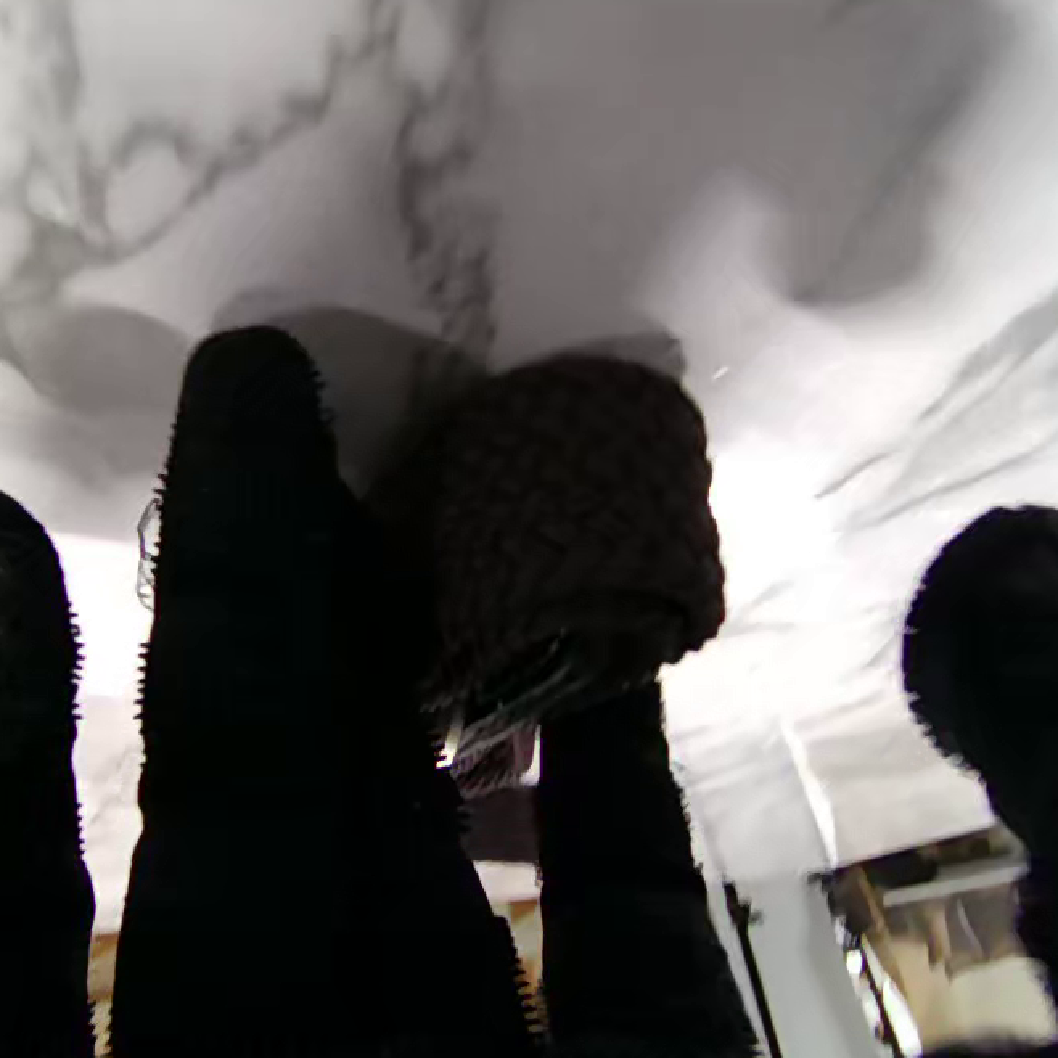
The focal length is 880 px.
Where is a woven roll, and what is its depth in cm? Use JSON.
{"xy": [565, 515], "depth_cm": 10.5}
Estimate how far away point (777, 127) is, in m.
0.096
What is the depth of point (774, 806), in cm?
50.8
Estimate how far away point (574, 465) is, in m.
0.106
